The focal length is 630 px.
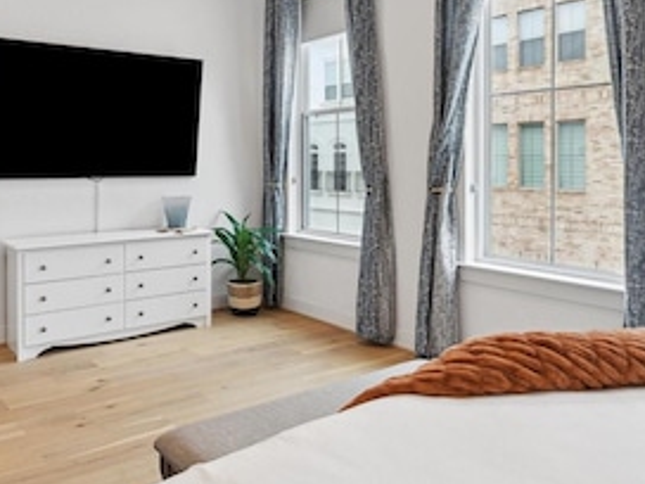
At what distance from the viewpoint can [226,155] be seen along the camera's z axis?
490 cm

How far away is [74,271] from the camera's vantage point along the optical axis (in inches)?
151

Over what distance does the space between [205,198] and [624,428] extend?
379 cm

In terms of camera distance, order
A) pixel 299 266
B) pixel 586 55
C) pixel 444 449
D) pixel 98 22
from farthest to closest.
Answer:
pixel 299 266, pixel 98 22, pixel 586 55, pixel 444 449

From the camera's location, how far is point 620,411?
4.99 ft

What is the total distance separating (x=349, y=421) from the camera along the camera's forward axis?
1412mm

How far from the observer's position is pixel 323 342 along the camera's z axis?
427cm

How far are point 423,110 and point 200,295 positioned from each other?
1.95m

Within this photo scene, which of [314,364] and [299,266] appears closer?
[314,364]

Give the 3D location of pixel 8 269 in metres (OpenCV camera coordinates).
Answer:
(-2.00, 0.16, 3.86)

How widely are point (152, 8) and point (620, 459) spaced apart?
405 centimetres

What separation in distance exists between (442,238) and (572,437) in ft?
7.82

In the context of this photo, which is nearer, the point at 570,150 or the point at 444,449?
the point at 444,449

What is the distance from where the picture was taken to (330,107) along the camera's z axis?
4.73 m

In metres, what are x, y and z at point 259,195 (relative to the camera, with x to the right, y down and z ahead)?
(-0.54, -0.41, 5.16)

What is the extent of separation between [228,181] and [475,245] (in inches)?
79.9

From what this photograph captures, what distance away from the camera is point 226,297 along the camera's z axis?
499cm

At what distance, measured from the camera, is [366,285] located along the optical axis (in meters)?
4.23

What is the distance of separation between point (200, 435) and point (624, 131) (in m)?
2.19

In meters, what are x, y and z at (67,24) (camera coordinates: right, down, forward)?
(-1.73, -1.46, 3.92)

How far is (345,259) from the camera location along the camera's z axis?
4.58 m

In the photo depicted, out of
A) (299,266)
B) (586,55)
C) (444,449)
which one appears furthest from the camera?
(299,266)

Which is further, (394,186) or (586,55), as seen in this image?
(394,186)
